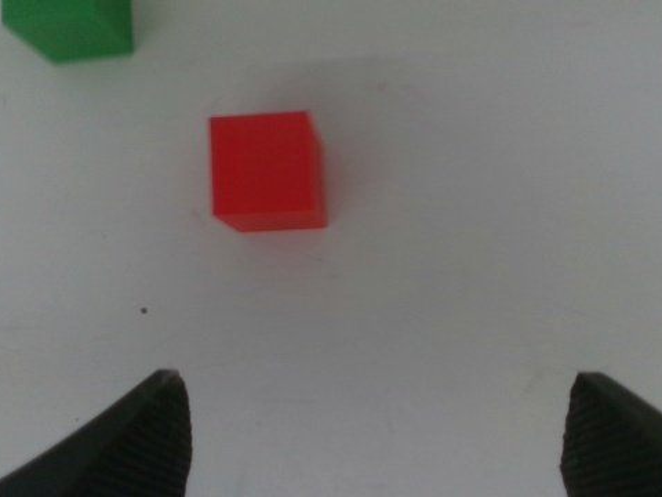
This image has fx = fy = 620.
Operator: need to line the fingers up with the green cube at <72, 28>, which way, left or right?
a. right b. left
Robot: b. left
Operator: Current distance from fingertips to the red cube at <266, 169>?
a. 44mm b. 114mm c. 71mm d. 184mm
Robot: d. 184mm
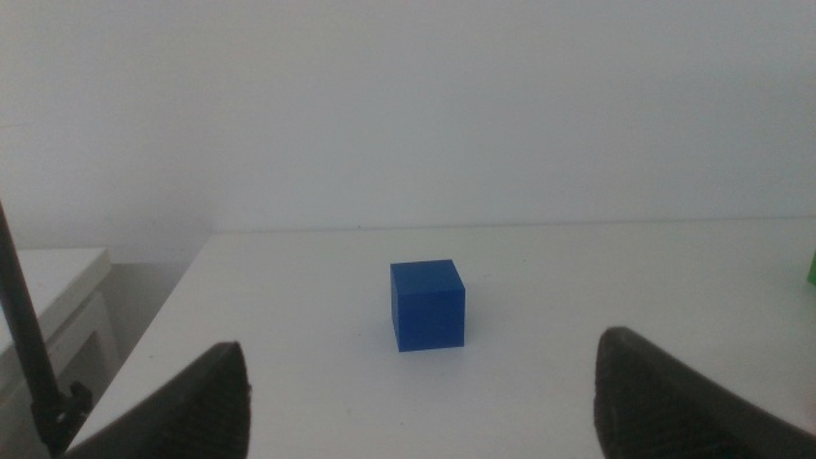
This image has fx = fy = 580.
Operator: need to line the fingers up with the blue cube, which way, left or right?
a. right b. left
Robot: a. right
